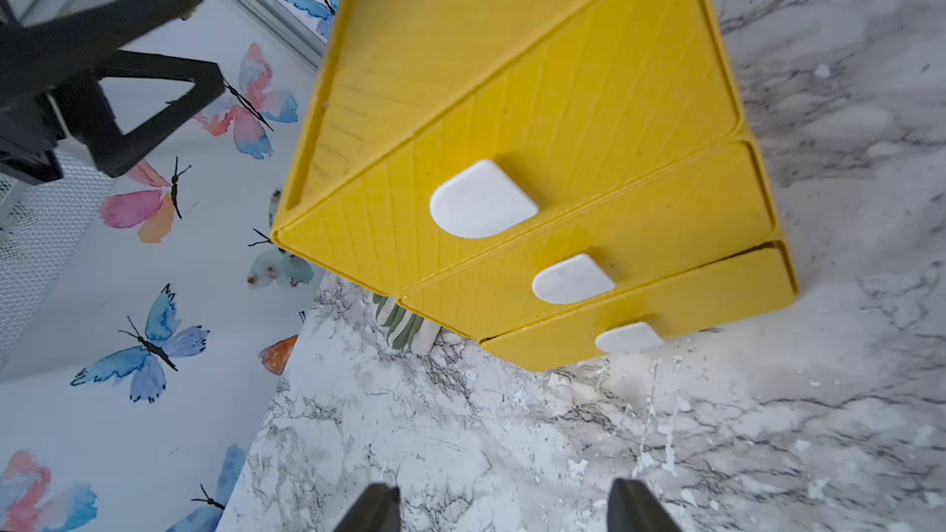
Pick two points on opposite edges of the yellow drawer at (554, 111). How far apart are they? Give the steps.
True size ≈ 17.9 cm
Edge pixels: (274, 238), (718, 37)
Size in the image = √((718 − 274)² + (238 − 37)²) = 487 px
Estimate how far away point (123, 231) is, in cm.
54.0
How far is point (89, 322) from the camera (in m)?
0.519
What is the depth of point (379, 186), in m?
0.167
